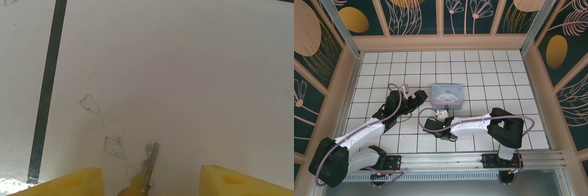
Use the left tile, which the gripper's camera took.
How far does the camera sit from the key at (147, 173)? A rough figure will do. Answer in a sentence. The range from the camera to the key at (147, 173) is 10 cm.
